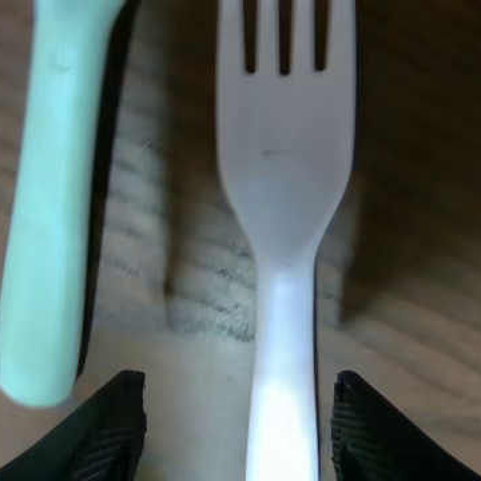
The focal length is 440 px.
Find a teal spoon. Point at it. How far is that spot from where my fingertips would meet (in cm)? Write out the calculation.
Where the fingertips would meet: pixel (225, 394), depth ~ 9.5 cm
Teal spoon: pixel (42, 301), depth ~ 10.2 cm
Forward = object depth - fingertip depth = 10.2 - 9.5 = 0.7 cm
Right of the fingertips ~ -4.3 cm
Down from the fingertips ~ -1.9 cm
Total distance = sqrt(forward**2 + right**2 + down**2) = sqrt(0.7**2 + (-4.3)**2 + (-1.9)**2) = 4.8 cm
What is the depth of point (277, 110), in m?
0.083
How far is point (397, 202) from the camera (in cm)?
9.1
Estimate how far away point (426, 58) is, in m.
0.078
